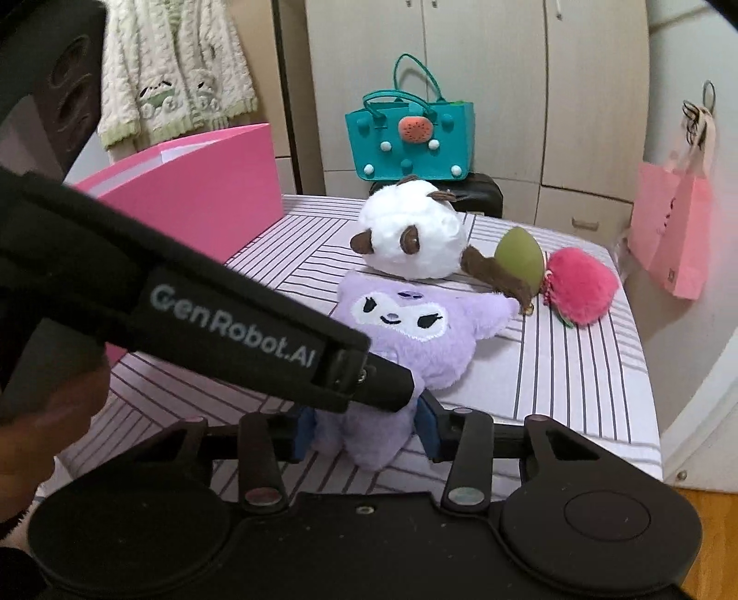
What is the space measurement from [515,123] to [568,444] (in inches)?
38.73

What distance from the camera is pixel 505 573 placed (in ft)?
0.128

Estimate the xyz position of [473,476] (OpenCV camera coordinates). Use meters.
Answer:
(0.024, 0.034, 0.066)

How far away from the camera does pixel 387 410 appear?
0.123m

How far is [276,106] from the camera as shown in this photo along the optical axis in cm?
101.6

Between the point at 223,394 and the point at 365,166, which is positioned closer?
the point at 223,394

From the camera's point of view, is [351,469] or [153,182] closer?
[351,469]

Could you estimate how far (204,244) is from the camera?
25.8cm

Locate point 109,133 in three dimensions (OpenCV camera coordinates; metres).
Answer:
(-0.671, -0.492, 0.618)

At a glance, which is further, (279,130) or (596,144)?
(279,130)

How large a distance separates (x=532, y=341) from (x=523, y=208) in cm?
90.8

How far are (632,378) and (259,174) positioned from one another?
34.6 cm

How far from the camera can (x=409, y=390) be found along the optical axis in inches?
4.94

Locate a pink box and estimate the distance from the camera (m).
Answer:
(199, 194), 0.237 m

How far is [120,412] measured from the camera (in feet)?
0.529

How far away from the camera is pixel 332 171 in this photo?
1.022 metres

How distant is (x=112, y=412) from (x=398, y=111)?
2.606ft

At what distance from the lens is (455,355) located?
14.5cm
